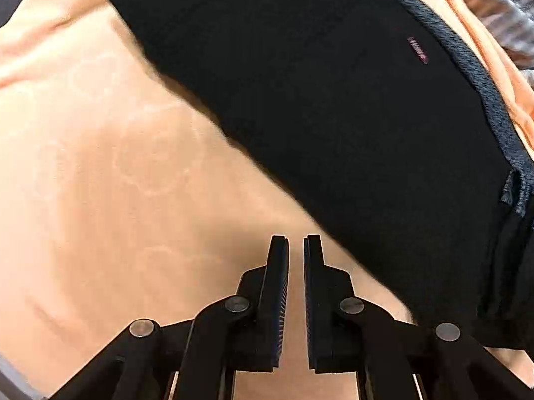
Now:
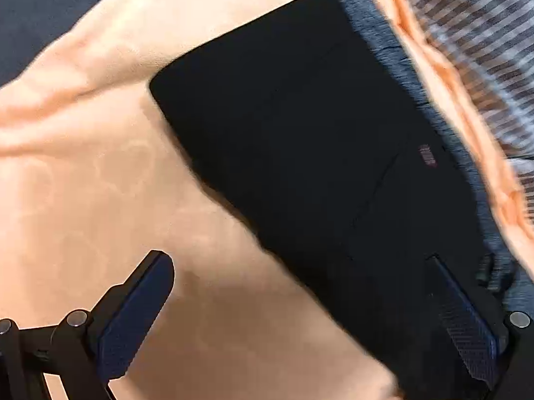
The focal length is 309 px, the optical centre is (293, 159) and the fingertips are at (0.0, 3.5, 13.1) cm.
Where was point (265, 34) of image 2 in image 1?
out of view
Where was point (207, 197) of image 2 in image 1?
[170, 93]
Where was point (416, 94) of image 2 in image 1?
out of view
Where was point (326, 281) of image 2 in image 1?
[300, 175]
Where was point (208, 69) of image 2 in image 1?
out of view
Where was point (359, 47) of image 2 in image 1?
out of view
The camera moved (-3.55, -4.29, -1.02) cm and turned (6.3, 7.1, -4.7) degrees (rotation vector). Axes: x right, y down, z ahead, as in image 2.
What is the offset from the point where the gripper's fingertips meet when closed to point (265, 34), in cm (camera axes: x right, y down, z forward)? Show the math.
Same point in image 1: out of view, so can't triangulate
Depth by eye ≈ 15.9 cm
Right of the camera ≈ -1.5 cm
Down from the camera ≈ -6.9 cm
From the fingertips = (right, down, depth) - fingertips = (-1.5, -6.9, 15.9) - (0.0, 3.5, 13.1) = (-1.5, -10.4, 2.8) cm
If I closed now, would that point be between the fingertips? no
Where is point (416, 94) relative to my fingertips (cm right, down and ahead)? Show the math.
Same point in image 1: out of view, so can't triangulate
Depth by eye ≈ 19.9 cm
Right of the camera ≈ 8.5 cm
Down from the camera ≈ -4.6 cm
From the fingertips = (right, down, depth) - fingertips = (8.5, -4.6, 19.9) - (0.0, 3.5, 13.1) = (8.5, -8.1, 6.8) cm
If I closed now, would that point be between the fingertips? no
